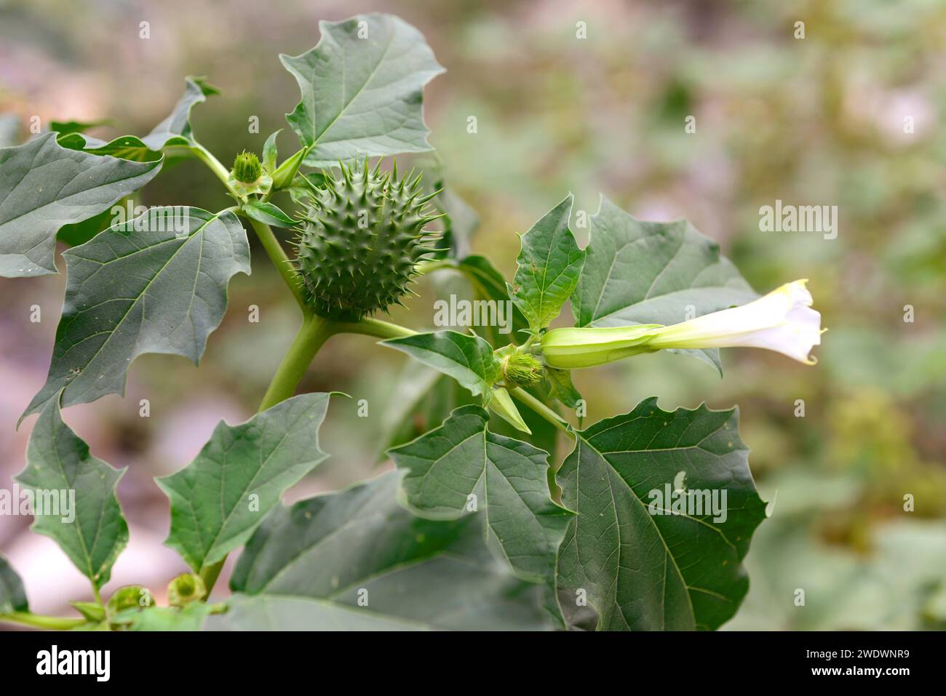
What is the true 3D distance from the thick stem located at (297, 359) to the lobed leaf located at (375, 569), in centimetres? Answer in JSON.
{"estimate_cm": 8.2}
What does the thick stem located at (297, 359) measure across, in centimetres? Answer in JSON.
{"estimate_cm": 0.7}
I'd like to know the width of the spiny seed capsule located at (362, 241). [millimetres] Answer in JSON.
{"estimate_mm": 34}
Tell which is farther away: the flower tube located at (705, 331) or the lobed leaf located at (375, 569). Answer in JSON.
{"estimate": "flower tube"}
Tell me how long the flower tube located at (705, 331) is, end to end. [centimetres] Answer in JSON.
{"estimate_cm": 7.6}
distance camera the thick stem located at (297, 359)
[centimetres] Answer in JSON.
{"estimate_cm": 35.0}
